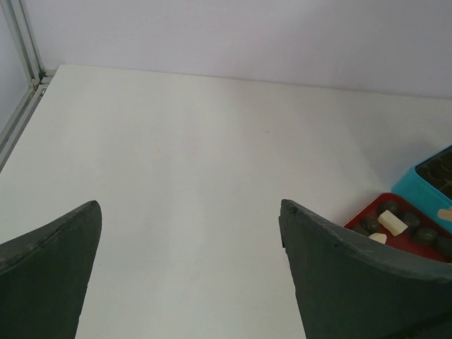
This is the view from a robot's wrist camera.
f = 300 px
the red tray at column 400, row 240 sideways distance from gripper:
Right: 12.3 inches
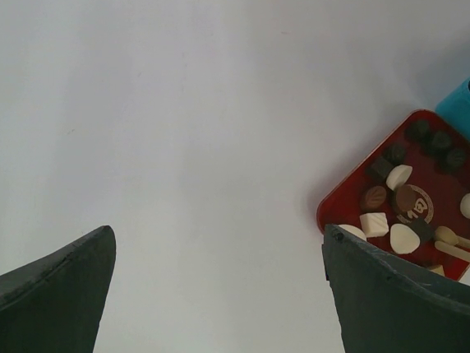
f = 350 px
the red tray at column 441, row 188 sideways distance from gripper:
Right: 11.1 inches
